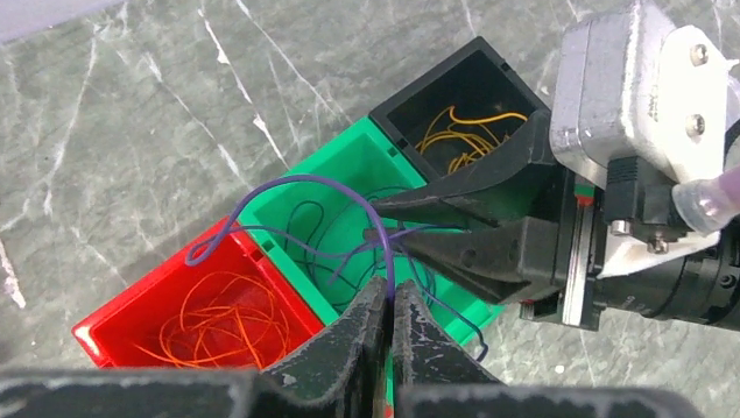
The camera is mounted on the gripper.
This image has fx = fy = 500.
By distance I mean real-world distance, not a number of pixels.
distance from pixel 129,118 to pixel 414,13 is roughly 28 centimetres
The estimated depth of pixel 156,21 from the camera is 48 centimetres.
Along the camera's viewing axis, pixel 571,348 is 42 centimetres out.
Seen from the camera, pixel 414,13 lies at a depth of 50 centimetres.
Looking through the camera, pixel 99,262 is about 41 centimetres away.
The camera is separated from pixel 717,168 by 12 centimetres.
